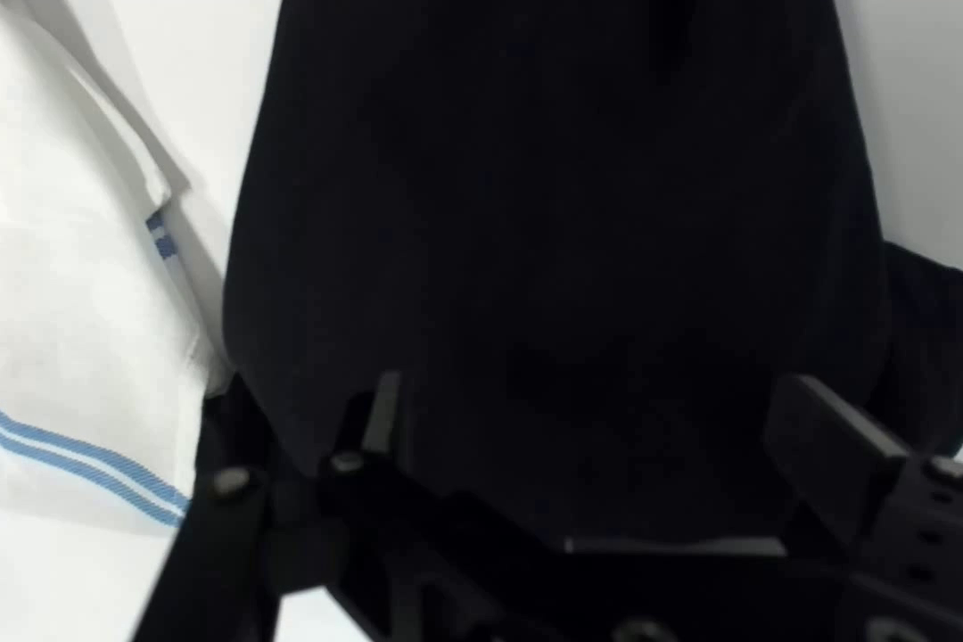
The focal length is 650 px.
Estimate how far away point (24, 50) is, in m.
0.28
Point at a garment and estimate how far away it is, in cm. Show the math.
Position in the image: (556, 226)
Edges: (228, 270), (887, 270)
Apparent size = 887 - 228 = 659 px
Real size ≈ 20.3 cm
Distance = focal length × real size / apparent size = 650 × 20.3 / 659 = 20.0 cm
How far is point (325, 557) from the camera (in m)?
0.11
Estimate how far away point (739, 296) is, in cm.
18.6
